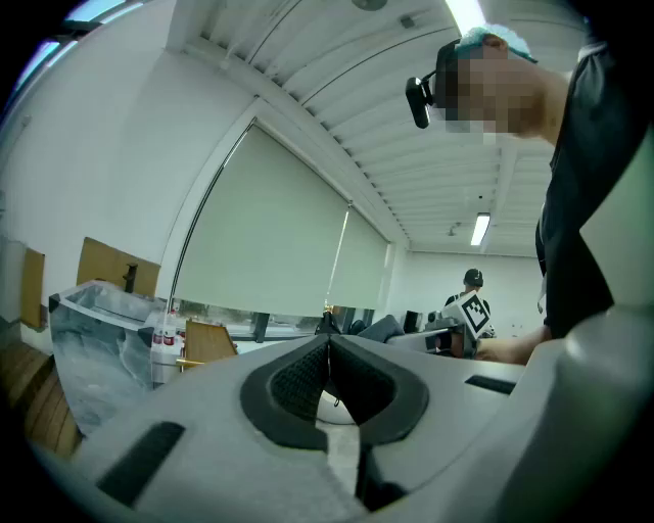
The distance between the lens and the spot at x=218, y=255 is 117.8 cm.
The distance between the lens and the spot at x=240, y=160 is 124.5 cm.
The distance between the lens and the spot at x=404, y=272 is 400.7 cm.
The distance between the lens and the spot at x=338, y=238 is 233.0 cm.
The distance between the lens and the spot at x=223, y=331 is 93.9 cm.
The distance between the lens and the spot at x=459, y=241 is 313.3 cm.
